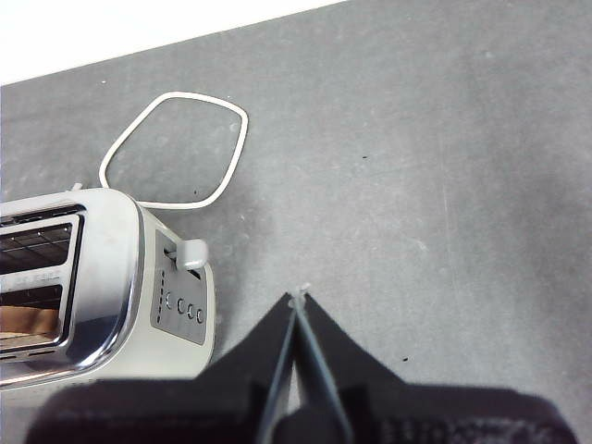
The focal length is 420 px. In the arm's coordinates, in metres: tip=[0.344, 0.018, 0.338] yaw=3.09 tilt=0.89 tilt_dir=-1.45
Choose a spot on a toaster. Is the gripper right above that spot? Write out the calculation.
Toaster: pixel (103, 288)
Going straight down, the gripper lands at: (365, 401)
Error right in the picture ≈ -0.176 m
Error up in the picture ≈ 0.061 m
Picture right, in the arm's axes = (cos(yaw), sin(yaw)) = (cos(3.09), sin(3.09)) = (-0.999, 0.052)
Picture up, in the arm's axes = (-sin(yaw), cos(yaw)) = (-0.052, -0.999)
Move = error right · picture right + error up · picture up = -0.176 · (-0.999, 0.052) + 0.061 · (-0.052, -0.999) = (0.173, -0.070) m
Goal = tip + move = (0.344, 0.018) + (0.173, -0.070) = (0.517, -0.052) m
Distance to move = √(0.173² + (-0.070)²) = 0.187 m
Lined up (within 0.02 m)? 0.187 ≥ 0.02, so no
